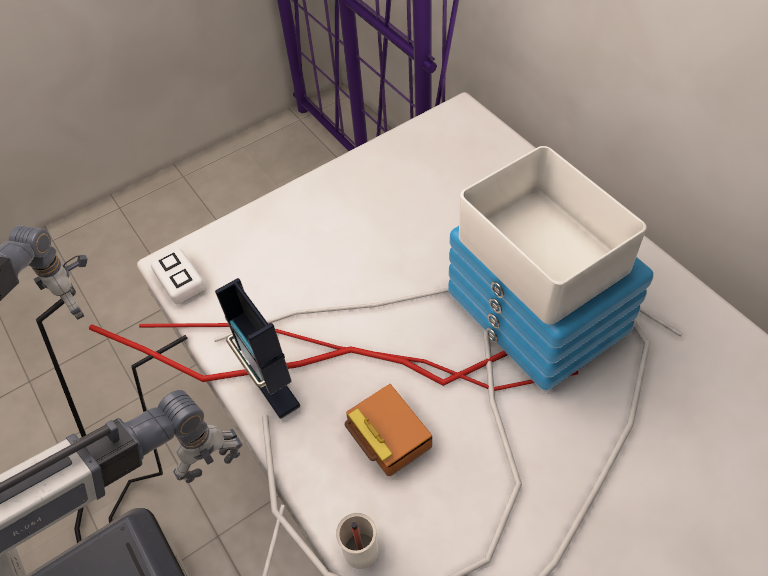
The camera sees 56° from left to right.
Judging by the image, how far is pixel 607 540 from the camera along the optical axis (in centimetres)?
143.2

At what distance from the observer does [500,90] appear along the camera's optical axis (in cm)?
244.8

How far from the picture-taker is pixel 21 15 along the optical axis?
2.462m

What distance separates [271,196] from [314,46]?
1497 mm

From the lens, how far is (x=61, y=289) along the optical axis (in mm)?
1692

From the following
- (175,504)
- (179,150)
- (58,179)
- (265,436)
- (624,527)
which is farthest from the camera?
(179,150)

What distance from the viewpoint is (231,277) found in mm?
1871

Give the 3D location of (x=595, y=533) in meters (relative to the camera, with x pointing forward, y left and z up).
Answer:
(1.442, -0.418, -0.486)

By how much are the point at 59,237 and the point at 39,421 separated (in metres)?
0.853

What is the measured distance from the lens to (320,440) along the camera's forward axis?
5.219 ft

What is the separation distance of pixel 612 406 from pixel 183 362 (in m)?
1.603

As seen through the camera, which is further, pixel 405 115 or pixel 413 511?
pixel 405 115

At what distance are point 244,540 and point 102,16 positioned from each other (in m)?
1.890

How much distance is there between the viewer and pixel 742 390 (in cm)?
160.7

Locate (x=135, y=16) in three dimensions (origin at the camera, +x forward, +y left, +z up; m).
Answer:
(2.698, 0.920, 1.005)

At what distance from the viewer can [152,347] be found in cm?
267.8

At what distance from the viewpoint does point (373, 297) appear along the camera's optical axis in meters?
1.810

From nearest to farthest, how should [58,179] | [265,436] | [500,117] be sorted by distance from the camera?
[265,436], [500,117], [58,179]

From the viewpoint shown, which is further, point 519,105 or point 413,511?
point 519,105

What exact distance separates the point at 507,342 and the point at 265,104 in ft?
6.902

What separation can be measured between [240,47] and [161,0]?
412mm

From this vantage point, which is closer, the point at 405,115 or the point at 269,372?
the point at 269,372

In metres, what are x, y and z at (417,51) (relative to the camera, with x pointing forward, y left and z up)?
(2.226, -0.102, 0.723)
